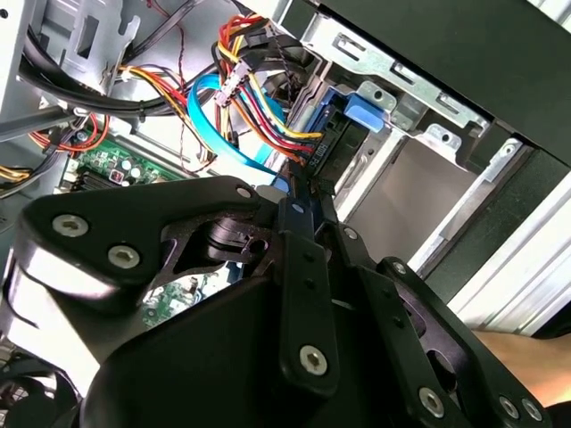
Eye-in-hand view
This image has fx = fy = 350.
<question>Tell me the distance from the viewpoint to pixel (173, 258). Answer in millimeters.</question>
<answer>About 96 millimeters from the camera.</answer>
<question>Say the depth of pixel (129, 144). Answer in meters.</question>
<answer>It's about 0.312 meters away.</answer>
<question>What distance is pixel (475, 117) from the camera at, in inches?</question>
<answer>Roughly 5.6 inches.</answer>
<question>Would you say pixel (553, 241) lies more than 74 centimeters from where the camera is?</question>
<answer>no</answer>
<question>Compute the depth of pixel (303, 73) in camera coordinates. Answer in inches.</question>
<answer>Estimated at 9.6 inches.</answer>
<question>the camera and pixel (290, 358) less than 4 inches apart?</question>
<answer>yes</answer>
